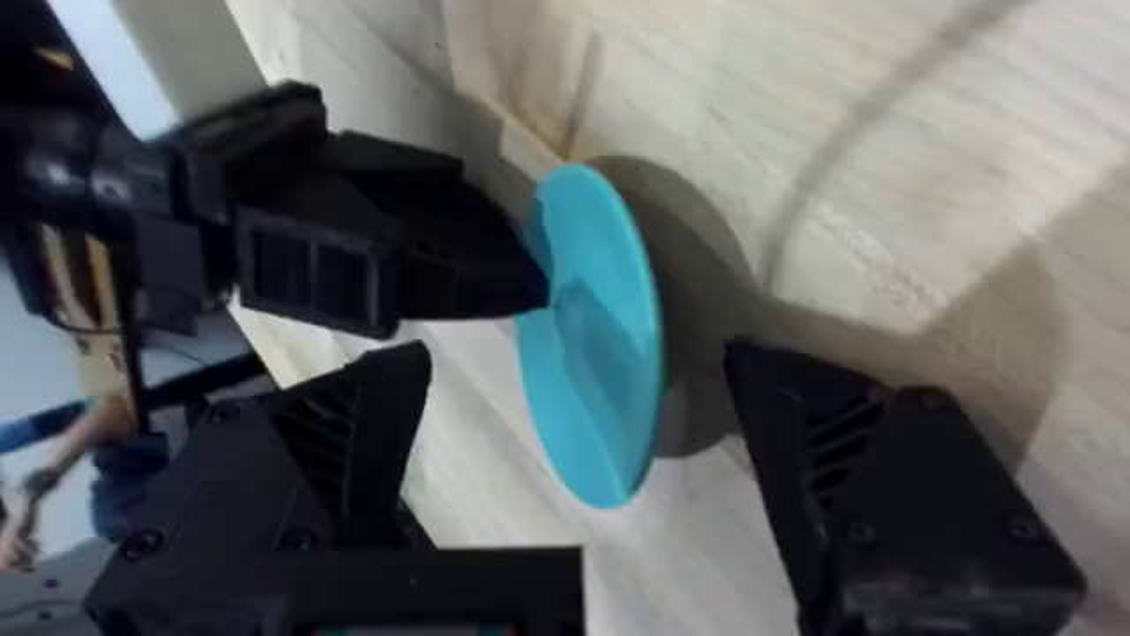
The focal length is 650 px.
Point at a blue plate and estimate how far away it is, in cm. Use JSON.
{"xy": [590, 338], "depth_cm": 22.1}
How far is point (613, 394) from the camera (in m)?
0.206
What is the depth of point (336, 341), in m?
0.437
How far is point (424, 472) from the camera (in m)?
0.401
